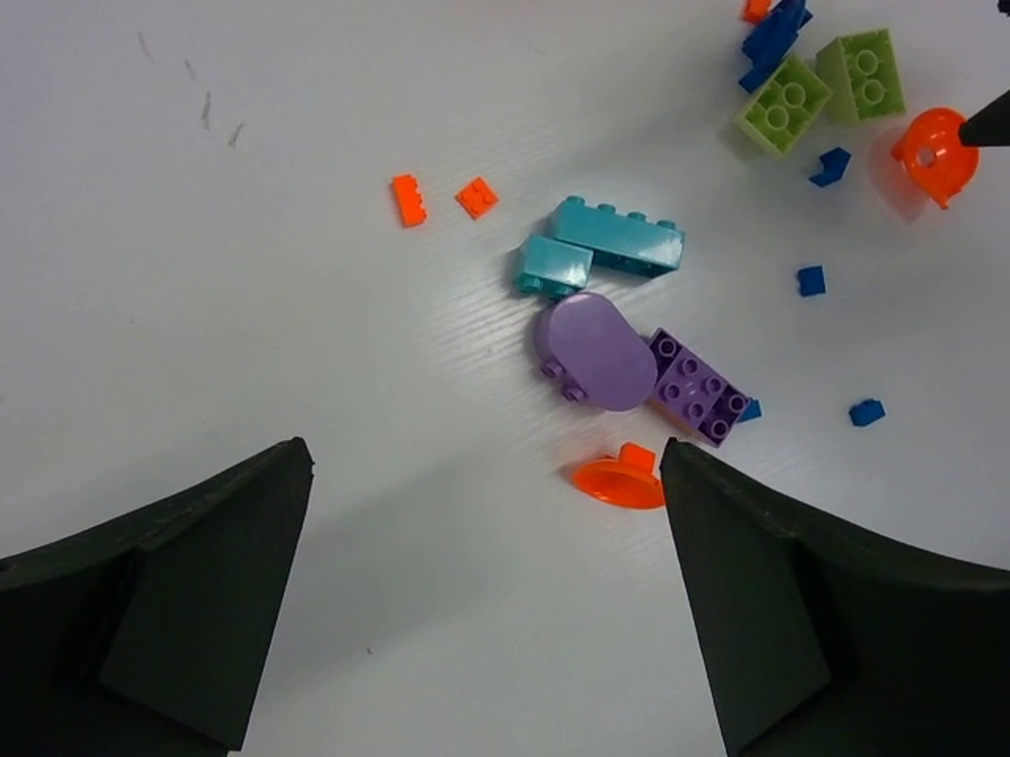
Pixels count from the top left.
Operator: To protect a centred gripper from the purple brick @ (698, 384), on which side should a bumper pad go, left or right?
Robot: right
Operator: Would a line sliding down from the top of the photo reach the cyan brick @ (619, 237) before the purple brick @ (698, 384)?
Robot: yes
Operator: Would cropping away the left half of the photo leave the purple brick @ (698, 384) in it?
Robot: yes
